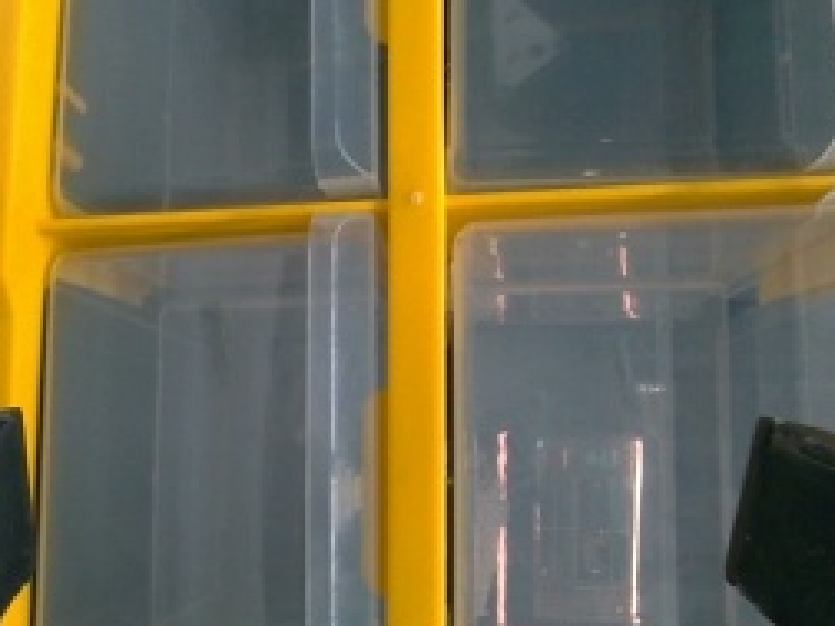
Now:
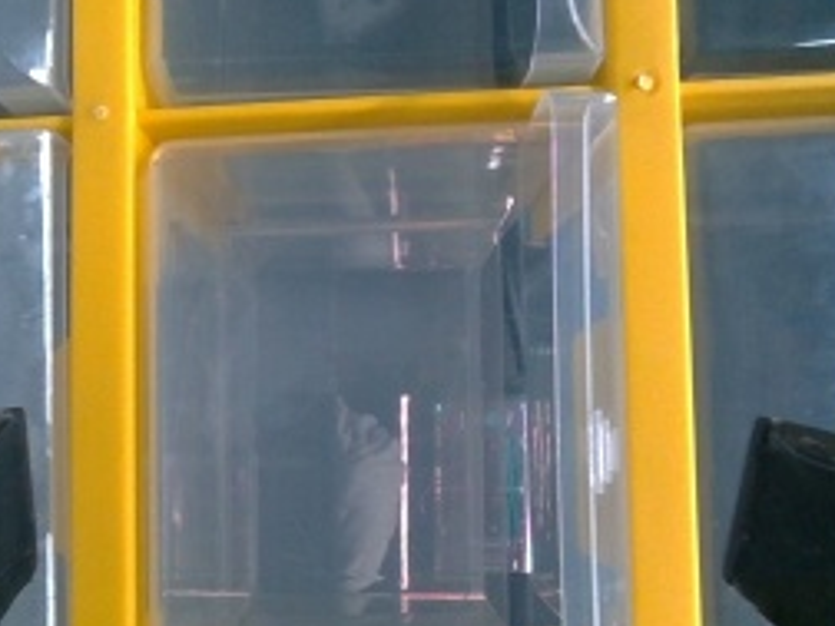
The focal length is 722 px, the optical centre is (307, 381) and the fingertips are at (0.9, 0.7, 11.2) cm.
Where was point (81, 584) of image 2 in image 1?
[398, 615]
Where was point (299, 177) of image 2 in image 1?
[585, 252]
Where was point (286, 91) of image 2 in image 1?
[579, 177]
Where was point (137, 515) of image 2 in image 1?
[447, 553]
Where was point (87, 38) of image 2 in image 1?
[403, 134]
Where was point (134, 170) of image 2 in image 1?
[444, 247]
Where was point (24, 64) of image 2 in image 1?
[352, 157]
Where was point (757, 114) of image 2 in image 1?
out of view
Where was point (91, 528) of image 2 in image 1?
[408, 563]
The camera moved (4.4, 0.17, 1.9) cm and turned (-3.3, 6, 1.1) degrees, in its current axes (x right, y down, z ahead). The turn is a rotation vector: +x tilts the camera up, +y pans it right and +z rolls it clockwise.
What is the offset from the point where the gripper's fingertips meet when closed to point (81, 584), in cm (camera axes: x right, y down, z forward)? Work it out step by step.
In image 1: (398, 615)
Lens distortion: small
Corrected for the turn = (398, 615) rotated by (3.3, -6, -1.1) degrees = (325, 567)
Parallax in x = 325 - 81 = 244 px
Pixels from centre = 325 - 307 = 18 px
Depth = (focal length × move right - pixels from centre × move ahead) / parallax = (722 × 4.4 - 18 × 1.9) / 244 = (3176.8 - 34.2) / 244 = 3142.6 / 244 = 12.9 cm
Right of the camera = (x - centre x) × depth / focal length = (81 - 307) × 12.9 / 722 = -4.0 cm
Down from the camera = (y - centre y) × depth / focal length = (584 - 381) × 12.9 / 722 = 3.6 cm
From the fingertips = (right, down, depth) - fingertips = (-4.0, 3.6, 12.9) - (0.9, 0.7, 11.2) = (-4.9, 2.9, 1.7) cm
Would closing now pinch that exact spot? no
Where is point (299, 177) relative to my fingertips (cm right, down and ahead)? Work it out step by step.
In image 1: (585, 252)
Lens distortion: small
Corrected for the turn = (585, 252) rotated by (3.3, -6, -1.1) degrees = (501, 209)
Parallax in x = 501 - 299 = 202 px
Pixels from centre = 501 - 307 = 194 px
Depth = (focal length × move right - pixels from centre × move ahead) / parallax = (722 × 4.4 - 194 × 1.9) / 202 = (3176.8 - 368.6) / 202 = 2808.2 / 202 = 13.9 cm
Right of the camera = (x - centre x) × depth / focal length = (299 - 307) × 13.9 / 722 = -0.2 cm
Down from the camera = (y - centre y) × depth / focal length = (177 - 381) × 13.9 / 722 = -3.9 cm
From the fingertips = (right, down, depth) - fingertips = (-0.2, -3.9, 13.9) - (0.9, 0.7, 11.2) = (-1.1, -4.6, 2.7) cm
Would closing now pinch that exact spot? no
